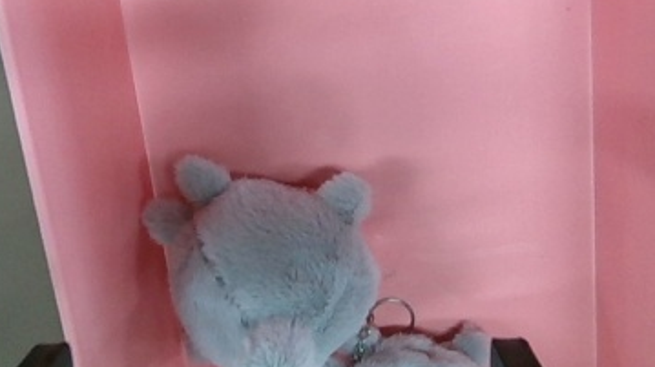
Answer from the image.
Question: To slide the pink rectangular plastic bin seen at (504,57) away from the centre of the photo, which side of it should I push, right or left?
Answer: left

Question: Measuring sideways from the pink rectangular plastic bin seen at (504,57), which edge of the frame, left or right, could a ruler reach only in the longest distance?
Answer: left

